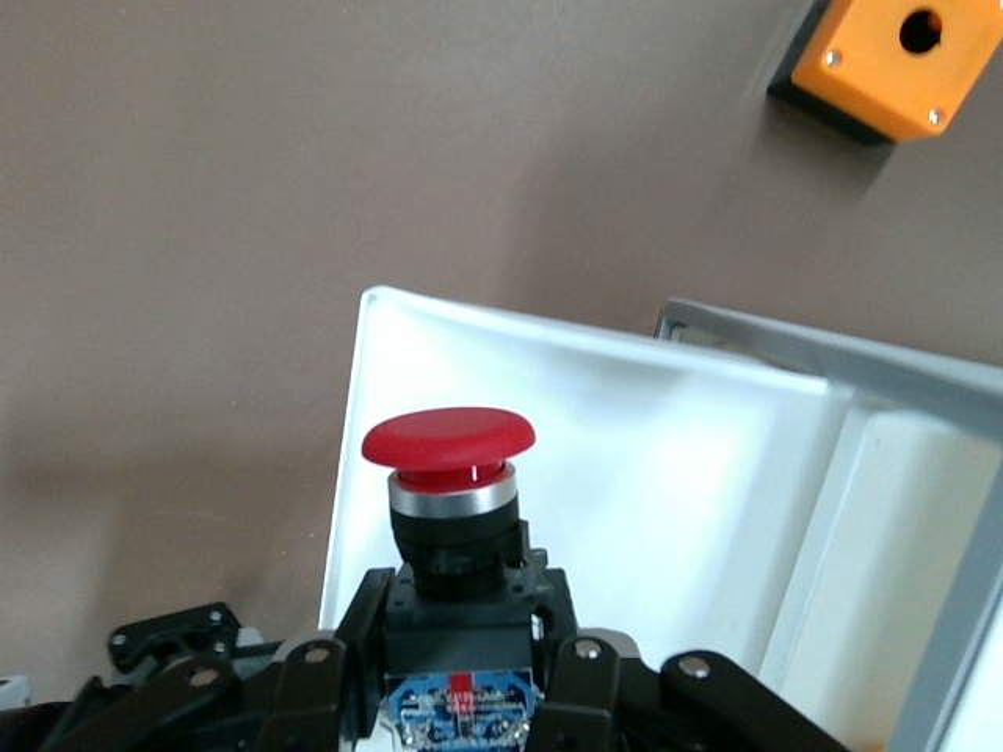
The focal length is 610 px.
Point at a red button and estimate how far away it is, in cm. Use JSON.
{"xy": [450, 444], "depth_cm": 13.3}
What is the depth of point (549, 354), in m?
0.254
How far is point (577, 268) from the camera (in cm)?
39.2
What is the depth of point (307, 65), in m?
0.362
